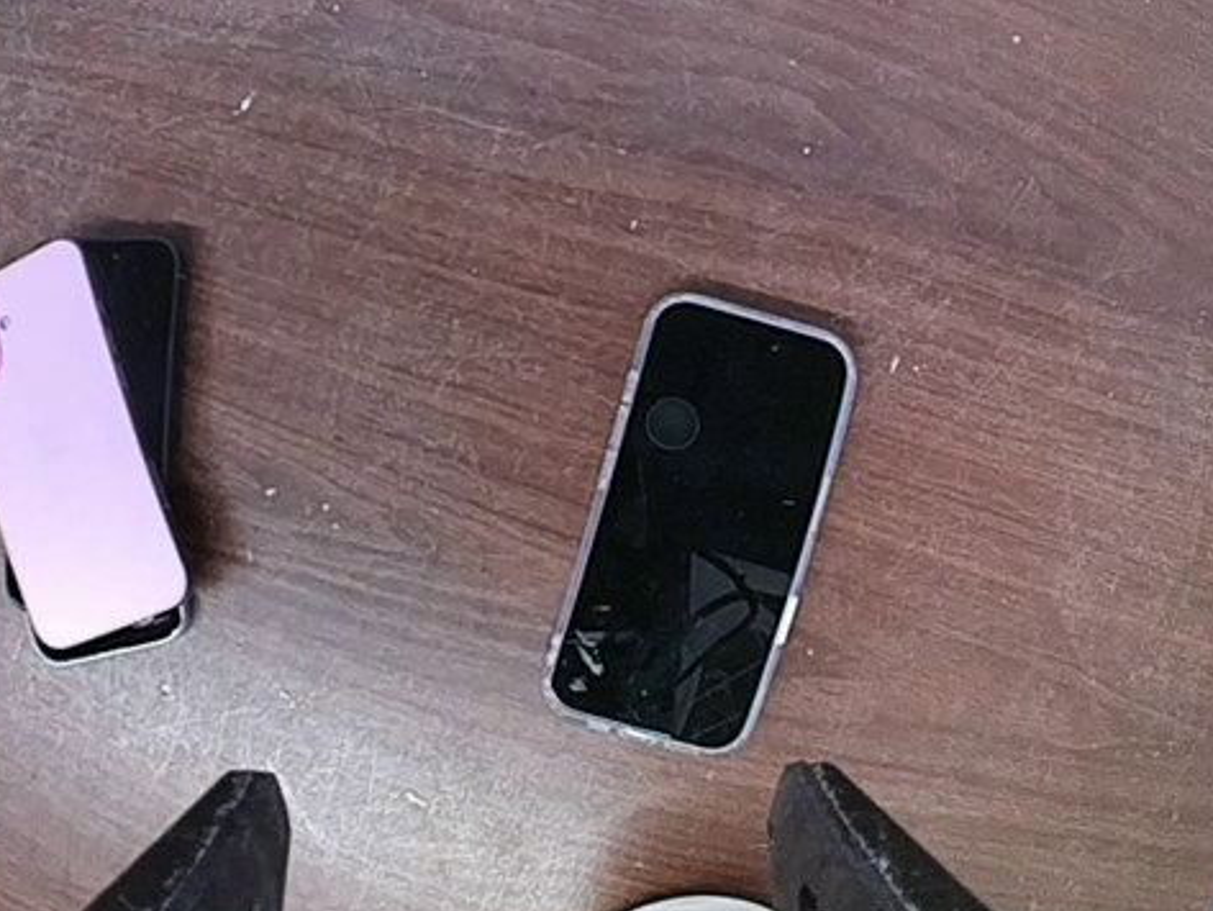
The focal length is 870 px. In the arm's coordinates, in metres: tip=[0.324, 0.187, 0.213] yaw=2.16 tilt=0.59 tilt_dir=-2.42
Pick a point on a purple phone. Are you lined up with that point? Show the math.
Purple phone: pixel (75, 491)
Where the gripper would land: (576, 614)
Error right in the image: about -0.178 m
Error up in the image: about 0.040 m
Image right, in the arm's axes = (cos(yaw), sin(yaw)) = (cos(2.16), sin(2.16)) = (-0.556, 0.831)
Image up, in the arm's axes = (-sin(yaw), cos(yaw)) = (-0.831, -0.556)
Move = error right * image right + error up * image up = -0.178 * (-0.556, 0.831) + 0.040 * (-0.831, -0.556) = (0.066, -0.170) m
Goal = tip + move = (0.324, 0.187) + (0.066, -0.170) = (0.390, 0.017) m
Length of the move = sqrt(0.066^2 + (-0.170)^2) = 0.182 m
Lined up (within 0.02 m)? 0.182 >= 0.02, so no
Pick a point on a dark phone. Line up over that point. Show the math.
Dark phone: pixel (132, 270)
Where the gripper would land: (576, 614)
Error right in the image: about -0.164 m
Error up in the image: about 0.124 m
Image right, in the arm's axes = (cos(yaw), sin(yaw)) = (cos(2.16), sin(2.16)) = (-0.556, 0.831)
Image up, in the arm's axes = (-sin(yaw), cos(yaw)) = (-0.831, -0.556)
Move = error right * image right + error up * image up = -0.164 * (-0.556, 0.831) + 0.124 * (-0.831, -0.556) = (-0.012, -0.205) m
Goal = tip + move = (0.324, 0.187) + (-0.012, -0.205) = (0.312, -0.018) m
Length of the move = sqrt((-0.012)^2 + (-0.205)^2) = 0.205 m
Lined up already (within 0.02 m)? 0.205 >= 0.02, so no
